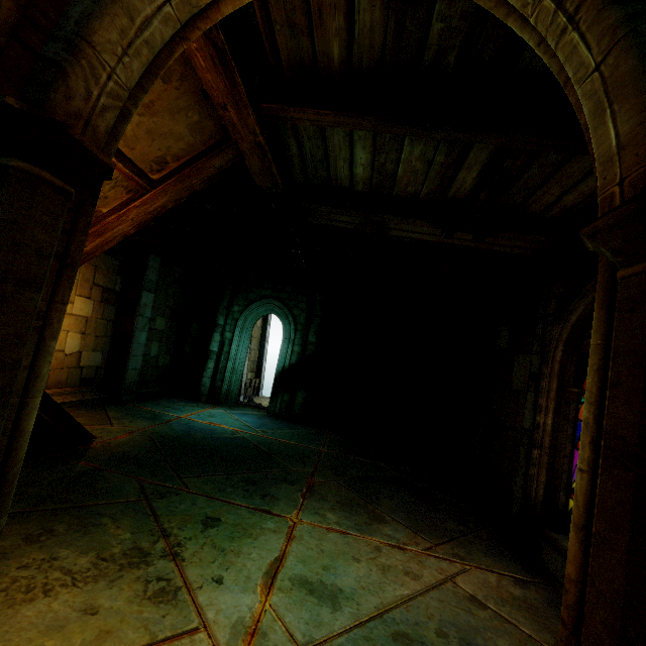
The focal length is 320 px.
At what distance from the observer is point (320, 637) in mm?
2982

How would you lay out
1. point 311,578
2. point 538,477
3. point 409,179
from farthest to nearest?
point 538,477, point 409,179, point 311,578

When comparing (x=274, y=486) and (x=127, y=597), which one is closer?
(x=127, y=597)

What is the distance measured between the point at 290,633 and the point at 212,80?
4.96 metres

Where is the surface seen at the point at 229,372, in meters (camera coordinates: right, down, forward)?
(-3.59, 1.92, 12.43)

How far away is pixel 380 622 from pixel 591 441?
11.3 feet

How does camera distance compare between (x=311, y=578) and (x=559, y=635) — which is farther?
(x=311, y=578)

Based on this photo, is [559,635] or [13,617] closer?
[559,635]

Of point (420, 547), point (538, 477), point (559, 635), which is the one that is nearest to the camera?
point (559, 635)

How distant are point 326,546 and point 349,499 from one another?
1777 mm

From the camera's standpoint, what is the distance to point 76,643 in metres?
2.50

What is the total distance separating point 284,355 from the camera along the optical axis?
1242 centimetres

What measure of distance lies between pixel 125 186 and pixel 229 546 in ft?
14.3

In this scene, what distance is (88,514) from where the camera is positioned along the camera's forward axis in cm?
411

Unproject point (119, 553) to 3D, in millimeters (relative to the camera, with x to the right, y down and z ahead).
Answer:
(-2225, 2523, 3533)

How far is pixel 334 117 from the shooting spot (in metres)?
3.06

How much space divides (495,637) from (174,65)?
20.5ft

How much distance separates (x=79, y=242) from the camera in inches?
57.5

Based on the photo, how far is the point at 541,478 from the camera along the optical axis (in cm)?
529

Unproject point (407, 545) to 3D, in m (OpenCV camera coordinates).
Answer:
(1.27, 3.36, 4.88)

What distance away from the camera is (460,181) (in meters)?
4.11

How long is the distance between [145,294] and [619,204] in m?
11.6

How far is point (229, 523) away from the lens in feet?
14.9
